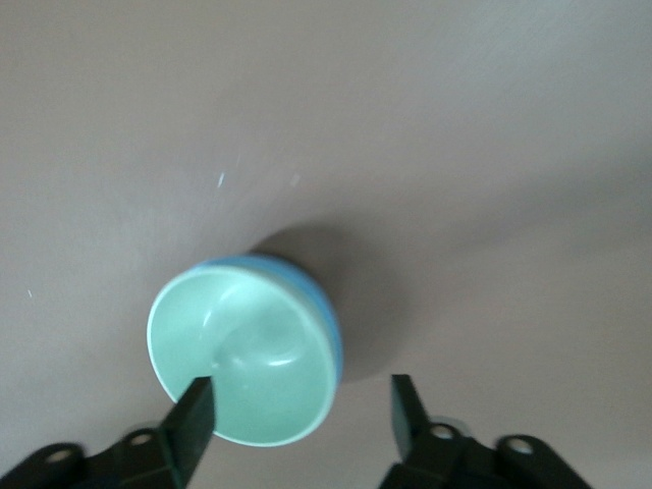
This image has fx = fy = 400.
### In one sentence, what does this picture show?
It shows a pale green round container stacked with a blue one on a grey-beige surface, with a black two-fingered gripper in the foreground.

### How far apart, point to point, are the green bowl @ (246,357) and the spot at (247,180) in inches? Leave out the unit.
5.1

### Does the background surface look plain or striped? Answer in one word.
Plain

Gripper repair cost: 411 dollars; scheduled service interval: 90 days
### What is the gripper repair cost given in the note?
The gripper repair cost is 411 dollars.

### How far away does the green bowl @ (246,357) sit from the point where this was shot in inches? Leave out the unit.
11.3

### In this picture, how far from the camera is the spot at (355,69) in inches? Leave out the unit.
9.9

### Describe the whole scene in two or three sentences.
A mint green cup or bowl sits nested with a blue one on a plain greyish surface, casting a soft shadow. Two black gripper fingers reach in from the bottom of the view, and the rest of the surface is mostly empty.

